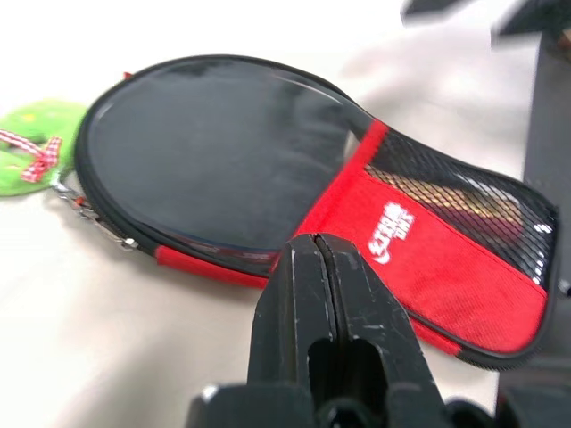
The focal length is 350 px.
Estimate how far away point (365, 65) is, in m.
0.307
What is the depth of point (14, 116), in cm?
19.2
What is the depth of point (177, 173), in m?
0.181
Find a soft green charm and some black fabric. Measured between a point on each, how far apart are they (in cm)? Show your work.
Soft green charm: pixel (38, 131), depth ≈ 18.8 cm
Black fabric: pixel (502, 214), depth ≈ 19.2 cm
Gap in the image plane ≈ 25.7 cm
Depth gap = 19.2 - 18.8 = 0.4 cm
Total distance = √(gap in the image plane² + depth gap²) = √(25.7² + 0.4²) = 25.7 cm
